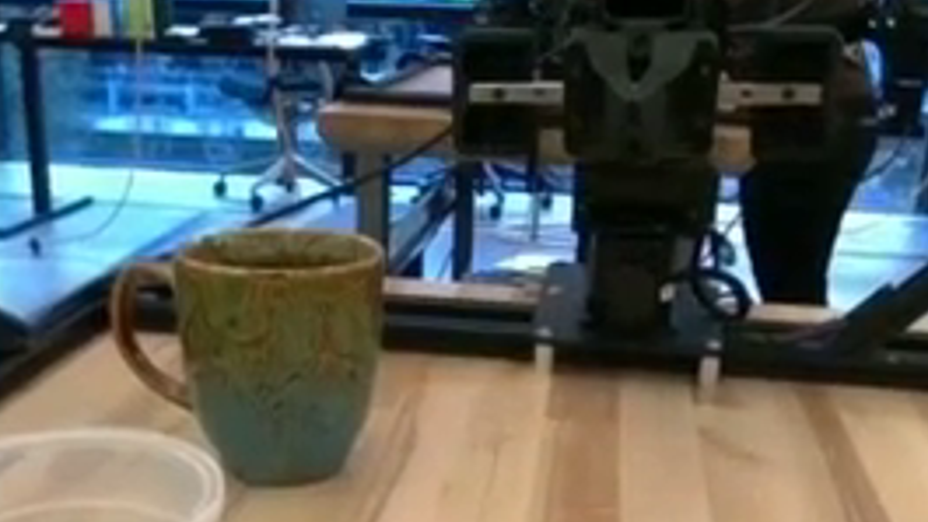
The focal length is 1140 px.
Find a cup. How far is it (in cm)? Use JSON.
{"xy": [278, 285], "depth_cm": 52.8}
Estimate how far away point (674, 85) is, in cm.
54.6
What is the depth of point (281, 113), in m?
4.075
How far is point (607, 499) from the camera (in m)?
0.583
